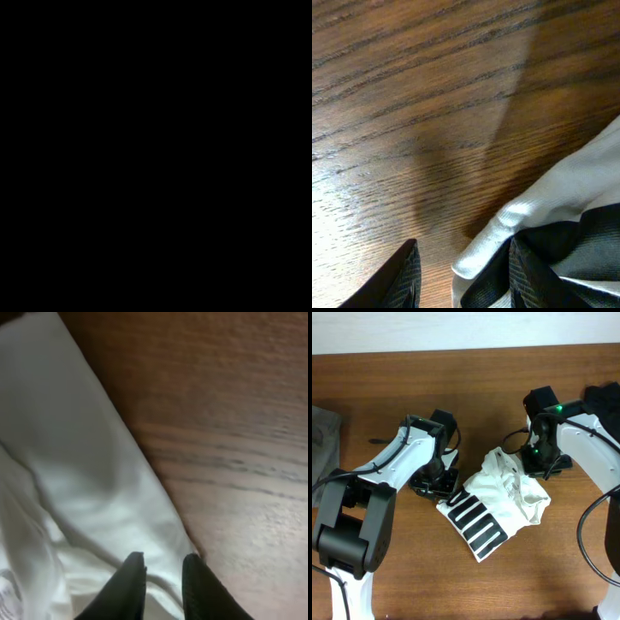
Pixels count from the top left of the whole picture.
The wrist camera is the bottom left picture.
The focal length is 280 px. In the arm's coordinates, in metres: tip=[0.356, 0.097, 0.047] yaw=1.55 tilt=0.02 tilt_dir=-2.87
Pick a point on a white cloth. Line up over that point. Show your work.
White cloth: pixel (19, 483)
Spot straight below the gripper: (163, 491)
Gap right in the picture ≈ -0.072 m
Gap up in the picture ≈ 0.006 m
Picture right, in the arm's axes = (cos(yaw), sin(yaw)) = (cos(1.55), sin(1.55)) = (0.021, 1.000)
Picture up, in the arm's axes = (-sin(yaw), cos(yaw)) = (-1.000, 0.021)
Move = gap right * picture right + gap up * picture up = -0.072 * (0.021, 1.000) + 0.006 * (-1.000, 0.021) = (-0.008, -0.072) m
New position = tip + move = (0.356, 0.097) + (-0.008, -0.072) = (0.348, 0.025) m
Distance to move = sqrt((-0.008)^2 + (-0.072)^2) = 0.072 m
Lined up to begin with (within 0.02 m)? 0.072 >= 0.02, so no
